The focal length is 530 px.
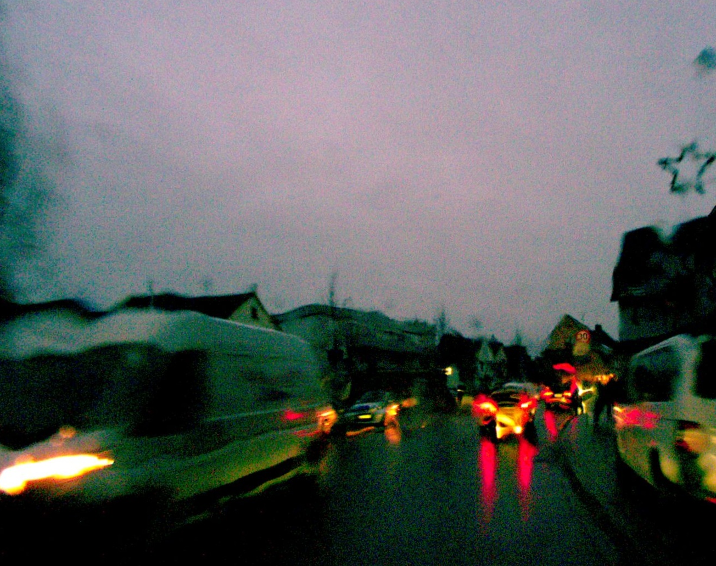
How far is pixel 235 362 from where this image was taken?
254 inches

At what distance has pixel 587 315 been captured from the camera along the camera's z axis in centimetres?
1966

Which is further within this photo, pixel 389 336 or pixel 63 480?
pixel 389 336

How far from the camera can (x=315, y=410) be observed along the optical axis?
8.68 meters

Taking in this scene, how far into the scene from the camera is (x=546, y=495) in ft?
22.2

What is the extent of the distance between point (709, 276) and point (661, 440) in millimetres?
16754

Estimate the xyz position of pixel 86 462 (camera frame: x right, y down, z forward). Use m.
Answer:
(-2.13, 1.43, 4.51)

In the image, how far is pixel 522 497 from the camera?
258 inches

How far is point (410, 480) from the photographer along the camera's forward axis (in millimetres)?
8563

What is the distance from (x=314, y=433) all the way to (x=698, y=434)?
5842 mm

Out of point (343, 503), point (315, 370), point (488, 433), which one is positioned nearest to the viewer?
point (343, 503)

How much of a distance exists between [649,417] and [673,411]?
100cm

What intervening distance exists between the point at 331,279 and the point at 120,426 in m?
17.7

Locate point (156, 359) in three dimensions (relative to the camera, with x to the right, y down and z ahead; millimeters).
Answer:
(-1987, 791, 5777)

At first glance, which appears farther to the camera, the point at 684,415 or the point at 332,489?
the point at 332,489

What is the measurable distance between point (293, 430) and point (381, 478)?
1819 millimetres

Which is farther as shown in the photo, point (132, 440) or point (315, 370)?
point (315, 370)

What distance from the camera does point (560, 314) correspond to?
20.2 m

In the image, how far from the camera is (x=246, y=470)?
6095mm

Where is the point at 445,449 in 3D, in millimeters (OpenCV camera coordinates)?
(2164, 4066, 12744)

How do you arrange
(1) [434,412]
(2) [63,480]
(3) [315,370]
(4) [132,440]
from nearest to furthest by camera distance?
(2) [63,480], (4) [132,440], (3) [315,370], (1) [434,412]

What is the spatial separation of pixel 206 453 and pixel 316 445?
10.4ft

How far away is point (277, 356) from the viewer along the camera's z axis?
25.0ft
